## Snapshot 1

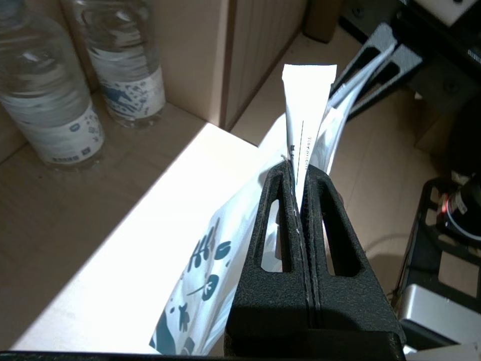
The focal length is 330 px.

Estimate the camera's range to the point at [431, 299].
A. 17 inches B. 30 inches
A.
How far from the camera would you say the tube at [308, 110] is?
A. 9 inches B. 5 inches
B.
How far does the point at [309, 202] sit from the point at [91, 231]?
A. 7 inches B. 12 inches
B.
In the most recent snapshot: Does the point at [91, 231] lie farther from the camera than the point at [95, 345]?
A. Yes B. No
A.
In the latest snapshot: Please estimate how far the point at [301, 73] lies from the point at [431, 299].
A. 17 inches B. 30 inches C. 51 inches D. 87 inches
A.
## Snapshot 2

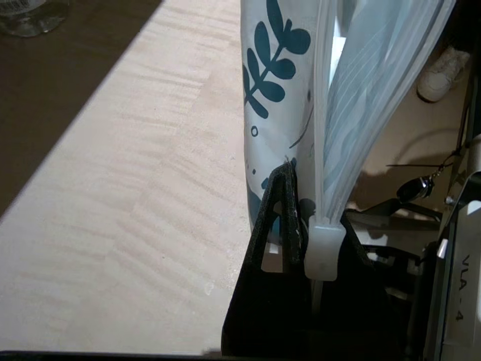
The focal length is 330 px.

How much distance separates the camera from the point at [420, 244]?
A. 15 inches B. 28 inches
B.
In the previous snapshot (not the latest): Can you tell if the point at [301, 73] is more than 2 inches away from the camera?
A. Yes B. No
A.
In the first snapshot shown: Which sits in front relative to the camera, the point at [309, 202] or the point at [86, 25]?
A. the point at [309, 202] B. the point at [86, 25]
A.
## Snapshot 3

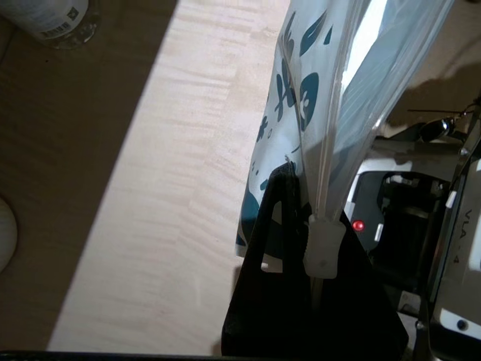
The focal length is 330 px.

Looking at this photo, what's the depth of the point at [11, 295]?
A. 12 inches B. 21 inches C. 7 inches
A.
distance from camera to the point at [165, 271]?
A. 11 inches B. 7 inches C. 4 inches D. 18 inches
A.
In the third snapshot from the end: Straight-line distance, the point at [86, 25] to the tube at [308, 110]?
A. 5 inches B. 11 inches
B.
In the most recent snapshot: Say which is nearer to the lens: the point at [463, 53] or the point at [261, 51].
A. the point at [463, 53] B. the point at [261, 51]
B.
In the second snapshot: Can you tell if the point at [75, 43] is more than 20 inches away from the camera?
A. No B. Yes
A.
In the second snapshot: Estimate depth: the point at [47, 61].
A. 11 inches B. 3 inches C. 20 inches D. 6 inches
A.
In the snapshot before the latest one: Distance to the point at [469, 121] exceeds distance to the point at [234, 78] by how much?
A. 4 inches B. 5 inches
A.
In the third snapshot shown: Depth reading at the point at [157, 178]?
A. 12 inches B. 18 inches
A.
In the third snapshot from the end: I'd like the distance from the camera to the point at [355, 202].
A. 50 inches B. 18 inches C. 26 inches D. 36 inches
A.
